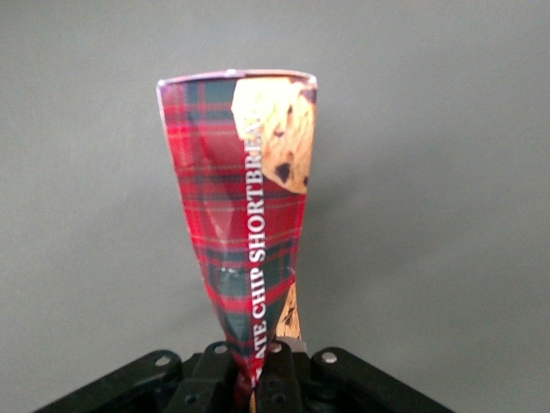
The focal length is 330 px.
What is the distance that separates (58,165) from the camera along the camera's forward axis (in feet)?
0.875

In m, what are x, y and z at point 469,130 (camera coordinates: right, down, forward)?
(0.161, -0.068, 0.278)

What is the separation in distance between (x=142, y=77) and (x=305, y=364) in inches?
9.44

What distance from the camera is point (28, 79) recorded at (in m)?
0.252

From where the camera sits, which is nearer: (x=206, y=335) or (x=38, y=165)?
(x=38, y=165)

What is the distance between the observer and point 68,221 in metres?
0.277

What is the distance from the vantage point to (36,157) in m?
0.265

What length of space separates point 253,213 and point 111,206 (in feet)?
0.702

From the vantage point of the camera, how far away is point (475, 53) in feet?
0.867

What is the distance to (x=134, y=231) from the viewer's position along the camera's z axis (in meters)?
0.282

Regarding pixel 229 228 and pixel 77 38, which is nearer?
pixel 229 228

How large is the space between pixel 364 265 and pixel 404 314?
2.55 inches

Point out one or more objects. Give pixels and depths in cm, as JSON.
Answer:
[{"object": "red cookie box", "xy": [245, 216], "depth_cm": 10.6}]

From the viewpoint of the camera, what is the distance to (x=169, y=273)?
291 mm

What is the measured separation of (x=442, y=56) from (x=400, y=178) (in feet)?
0.331

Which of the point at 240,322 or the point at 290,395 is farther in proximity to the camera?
the point at 240,322

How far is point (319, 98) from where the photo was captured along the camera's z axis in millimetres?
266

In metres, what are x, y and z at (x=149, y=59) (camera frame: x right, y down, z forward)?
(-0.098, -0.116, 0.253)
